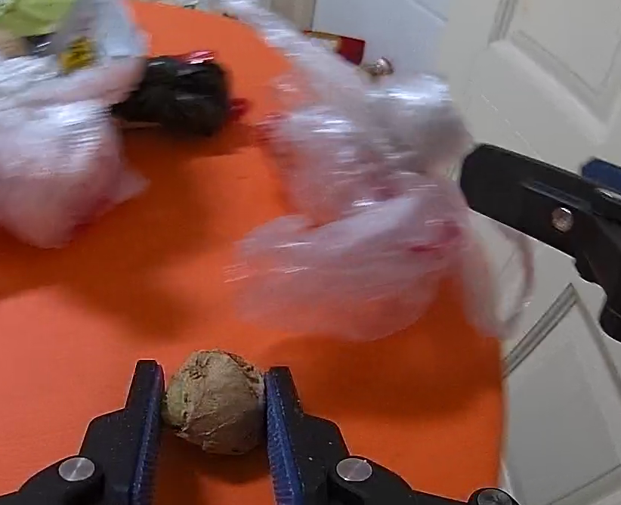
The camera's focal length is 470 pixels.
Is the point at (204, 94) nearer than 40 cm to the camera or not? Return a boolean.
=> True
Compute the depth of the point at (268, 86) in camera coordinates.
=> 26.0 cm.
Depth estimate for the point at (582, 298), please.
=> 51.4 cm.
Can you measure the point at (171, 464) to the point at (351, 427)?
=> 5.0 cm.
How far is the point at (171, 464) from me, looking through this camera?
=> 11.0 cm.
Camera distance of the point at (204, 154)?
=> 20.2 cm.
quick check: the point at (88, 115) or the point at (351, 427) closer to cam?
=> The point at (351, 427).
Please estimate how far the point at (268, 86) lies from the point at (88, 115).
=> 12.8 cm.
